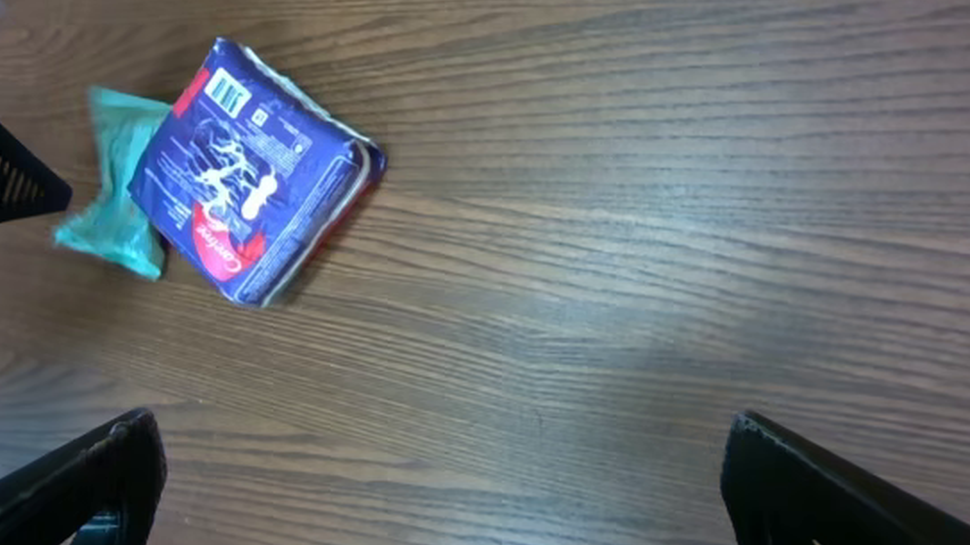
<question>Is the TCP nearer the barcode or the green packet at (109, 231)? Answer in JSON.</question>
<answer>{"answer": "barcode"}</answer>
